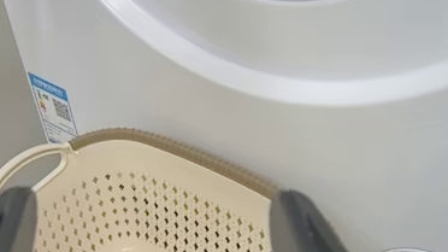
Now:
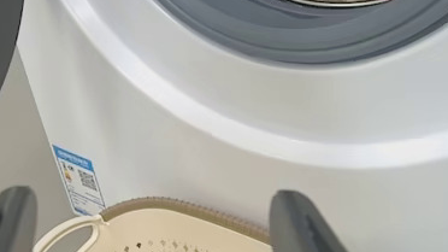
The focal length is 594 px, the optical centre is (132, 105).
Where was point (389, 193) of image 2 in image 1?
[354, 132]
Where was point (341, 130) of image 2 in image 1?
[312, 66]
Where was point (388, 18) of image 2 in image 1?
out of view
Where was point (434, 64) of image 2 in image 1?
out of view
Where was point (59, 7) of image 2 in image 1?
out of view
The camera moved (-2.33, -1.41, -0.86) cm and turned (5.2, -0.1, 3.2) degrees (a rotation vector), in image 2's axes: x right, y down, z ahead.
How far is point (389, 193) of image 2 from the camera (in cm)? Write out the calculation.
In image 1: (354, 132)
Lens distortion: small
Without the rotation = (354, 132) rotated by (-5.2, 0.1, -3.2) degrees = (360, 174)
Parallax in x = 360 - 389 = -29 px
Pixels from centre = 360 - 132 = 228 px
Depth = (focal length * move right - pixels from centre * move ahead) / parallax = (594 * (-2.33) - 228 * (-0.86)) / (-29) = (-1384.02 - (-196.08)) / (-29) = -1187.94 / (-29) = 41.0 cm
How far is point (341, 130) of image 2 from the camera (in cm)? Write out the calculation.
In image 1: (312, 66)
Lens distortion: small
Without the rotation = (312, 66) rotated by (-5.2, 0.1, -3.2) degrees = (312, 110)
Parallax in x = 312 - 341 = -29 px
Pixels from centre = 312 - 132 = 180 px
Depth = (focal length * move right - pixels from centre * move ahead) / parallax = (594 * (-2.33) - 180 * (-0.86)) / (-29) = (-1384.02 - (-154.8)) / (-29) = -1229.22 / (-29) = 42.4 cm
